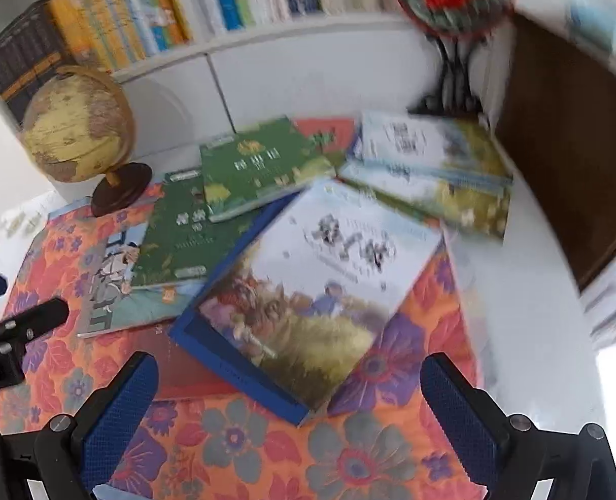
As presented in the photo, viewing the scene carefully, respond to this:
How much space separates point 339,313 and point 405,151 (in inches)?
10.32

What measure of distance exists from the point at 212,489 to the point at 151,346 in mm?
169

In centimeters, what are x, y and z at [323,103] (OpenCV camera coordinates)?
(3.1, -25.7, 50.9)

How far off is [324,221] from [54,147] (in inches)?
15.24

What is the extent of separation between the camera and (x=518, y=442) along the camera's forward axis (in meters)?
0.06

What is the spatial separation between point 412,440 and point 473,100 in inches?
21.29

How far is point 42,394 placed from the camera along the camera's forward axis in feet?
0.90

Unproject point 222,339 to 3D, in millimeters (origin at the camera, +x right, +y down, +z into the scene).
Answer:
(-83, 88, 290)

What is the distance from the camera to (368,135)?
0.45 metres

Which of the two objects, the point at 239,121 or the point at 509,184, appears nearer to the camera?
the point at 509,184

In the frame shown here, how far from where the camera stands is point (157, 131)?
519 millimetres

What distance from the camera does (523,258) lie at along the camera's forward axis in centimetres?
32.0

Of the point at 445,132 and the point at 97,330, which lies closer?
the point at 97,330

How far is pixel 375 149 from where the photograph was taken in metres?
0.42

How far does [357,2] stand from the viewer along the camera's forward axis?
391 mm

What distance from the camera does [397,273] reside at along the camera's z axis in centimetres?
31.0

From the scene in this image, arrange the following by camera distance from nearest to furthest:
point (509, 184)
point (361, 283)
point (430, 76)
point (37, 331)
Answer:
point (37, 331)
point (361, 283)
point (509, 184)
point (430, 76)
